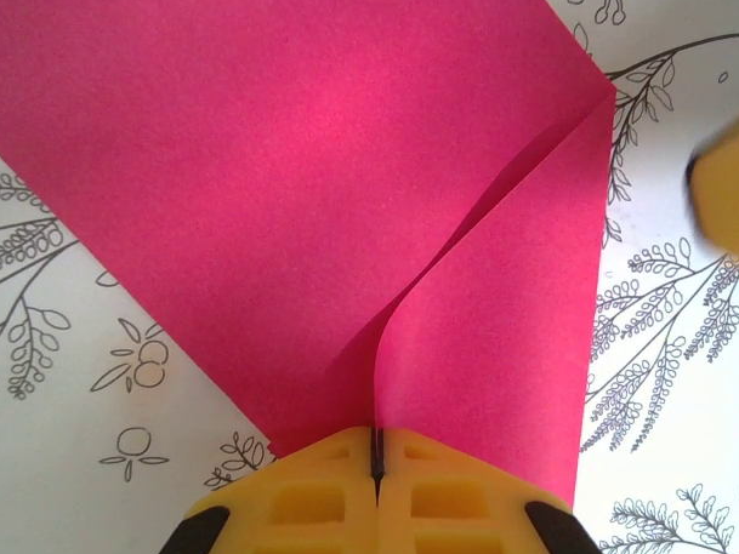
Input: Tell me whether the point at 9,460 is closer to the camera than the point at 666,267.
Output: Yes.
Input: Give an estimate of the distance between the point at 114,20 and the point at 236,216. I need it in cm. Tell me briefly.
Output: Somewhere around 3.7 cm.
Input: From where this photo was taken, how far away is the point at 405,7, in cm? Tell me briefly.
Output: Close to 8.9 cm.
